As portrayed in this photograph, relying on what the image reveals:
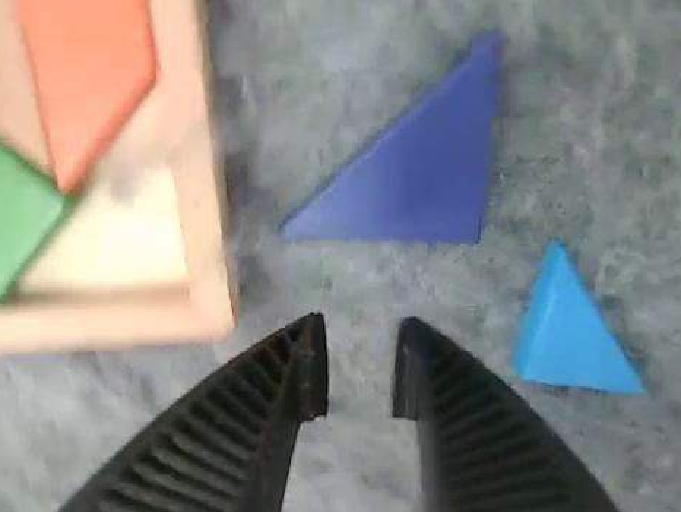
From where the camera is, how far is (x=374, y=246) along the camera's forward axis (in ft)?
0.544

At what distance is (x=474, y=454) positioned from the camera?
95 millimetres

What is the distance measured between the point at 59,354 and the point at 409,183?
102mm

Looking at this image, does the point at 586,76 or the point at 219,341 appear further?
the point at 219,341

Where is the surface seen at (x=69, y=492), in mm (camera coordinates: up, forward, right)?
(-65, 190, -75)

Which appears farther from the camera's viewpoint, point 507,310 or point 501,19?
point 507,310

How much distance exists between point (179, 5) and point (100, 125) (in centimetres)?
3.1

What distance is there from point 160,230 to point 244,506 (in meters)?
0.092

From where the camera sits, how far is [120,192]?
16.0 centimetres

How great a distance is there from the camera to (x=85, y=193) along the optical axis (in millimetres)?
159

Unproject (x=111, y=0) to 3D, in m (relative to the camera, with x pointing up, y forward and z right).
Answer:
(0.053, 0.138, -0.048)

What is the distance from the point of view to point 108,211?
162 mm

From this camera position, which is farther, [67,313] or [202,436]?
[67,313]

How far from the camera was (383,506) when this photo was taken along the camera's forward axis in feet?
0.617

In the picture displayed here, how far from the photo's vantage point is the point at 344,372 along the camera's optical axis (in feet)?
0.578

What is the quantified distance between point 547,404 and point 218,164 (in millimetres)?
105

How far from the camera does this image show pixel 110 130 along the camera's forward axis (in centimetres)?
14.7

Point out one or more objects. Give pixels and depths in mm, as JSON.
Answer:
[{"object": "small triangle", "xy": [566, 329], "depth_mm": 158}, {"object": "medium triangle", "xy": [415, 171], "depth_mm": 151}]
